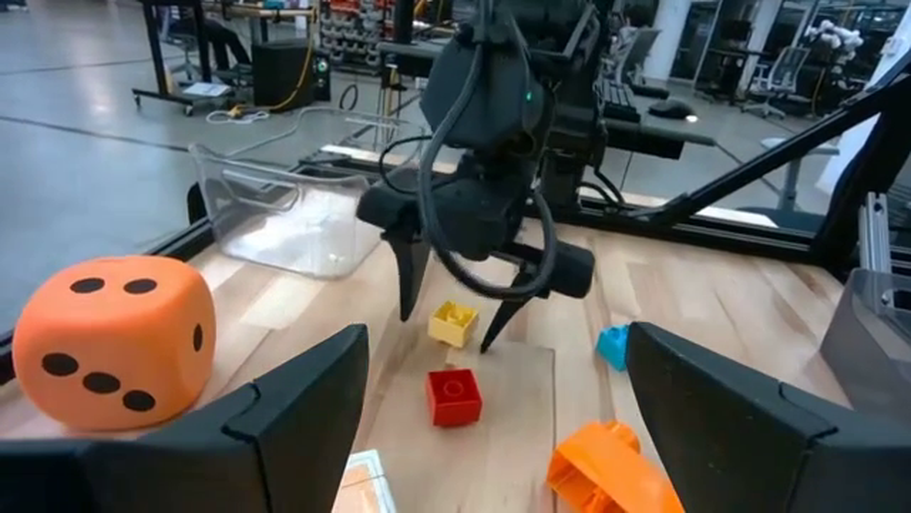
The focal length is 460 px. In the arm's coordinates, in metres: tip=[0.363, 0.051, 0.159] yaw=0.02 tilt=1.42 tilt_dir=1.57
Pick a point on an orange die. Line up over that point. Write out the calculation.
Orange die: pixel (116, 327)
Where the gripper would land: below the picture
Error right in the picture: about -0.187 m
Error up in the picture: about 0.113 m
Picture right, in the arm's axes = (cos(yaw), sin(yaw)) = (cos(0.02), sin(0.02)) = (1.000, 0.020)
Picture up, in the arm's axes = (-sin(yaw), cos(yaw)) = (-0.020, 1.000)
Move = error right * picture right + error up * picture up = -0.187 * (1.000, 0.020) + 0.113 * (-0.020, 1.000) = (-0.189, 0.109) m
Goal = tip + move = (0.363, 0.051) + (-0.189, 0.109) = (0.174, 0.160) m
Length of the move = sqrt((-0.189)^2 + 0.109^2) = 0.218 m
Lined up already (within 0.02 m)? 0.218 >= 0.02, so no
